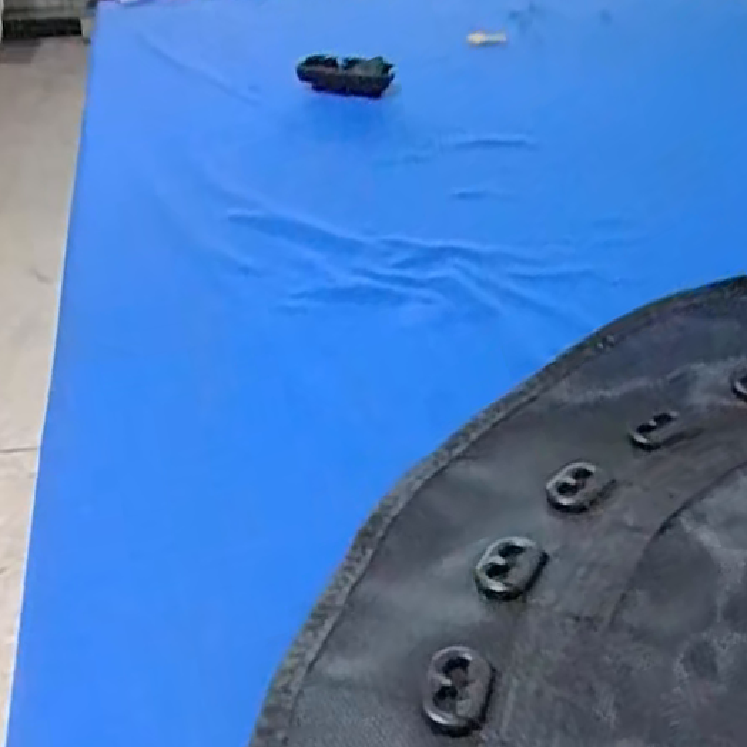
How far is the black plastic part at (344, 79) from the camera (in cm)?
109.9
